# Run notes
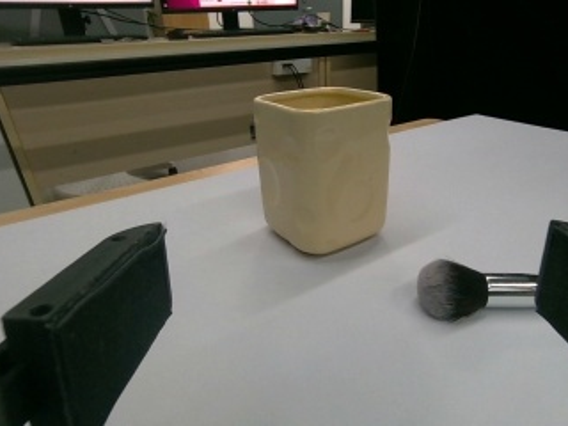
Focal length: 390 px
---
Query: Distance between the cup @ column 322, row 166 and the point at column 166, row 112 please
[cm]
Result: 129.5 cm
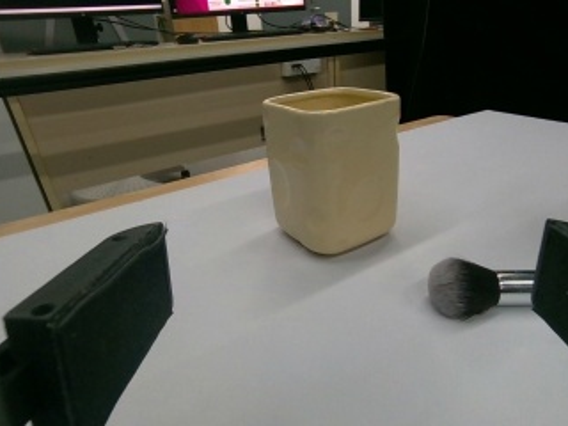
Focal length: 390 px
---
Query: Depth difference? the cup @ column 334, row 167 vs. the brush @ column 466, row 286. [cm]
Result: 4.3 cm
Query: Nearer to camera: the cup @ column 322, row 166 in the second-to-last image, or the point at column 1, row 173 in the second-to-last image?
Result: The cup @ column 322, row 166 in the second-to-last image
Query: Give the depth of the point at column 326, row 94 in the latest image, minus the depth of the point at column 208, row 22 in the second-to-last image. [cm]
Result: -151.5 cm
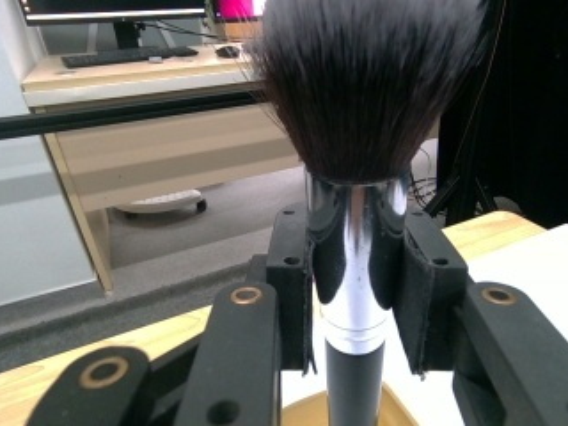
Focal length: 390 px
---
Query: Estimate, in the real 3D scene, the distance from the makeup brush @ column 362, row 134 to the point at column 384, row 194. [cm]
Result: 1.5 cm
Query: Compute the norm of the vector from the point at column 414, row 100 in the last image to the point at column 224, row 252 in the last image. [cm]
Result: 156.8 cm
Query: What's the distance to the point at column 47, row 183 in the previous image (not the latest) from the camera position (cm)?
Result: 131.3 cm
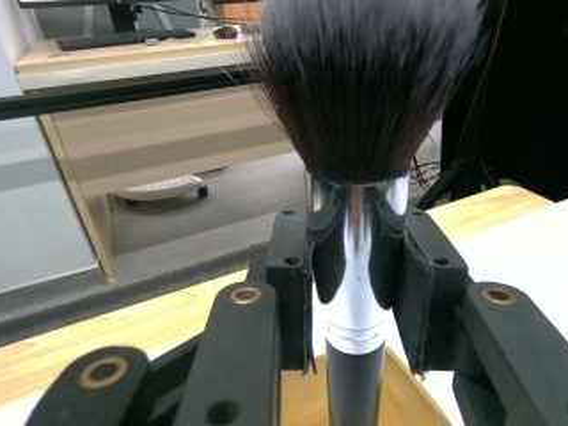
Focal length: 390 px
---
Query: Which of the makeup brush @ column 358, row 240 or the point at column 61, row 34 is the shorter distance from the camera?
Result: The makeup brush @ column 358, row 240
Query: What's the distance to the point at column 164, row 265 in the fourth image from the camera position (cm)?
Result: 147.6 cm
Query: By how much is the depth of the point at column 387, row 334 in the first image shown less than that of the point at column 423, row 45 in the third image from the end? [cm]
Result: 117.0 cm
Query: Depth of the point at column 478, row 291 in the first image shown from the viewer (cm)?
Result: 21.3 cm
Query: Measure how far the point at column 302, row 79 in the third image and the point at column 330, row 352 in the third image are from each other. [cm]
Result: 7.7 cm
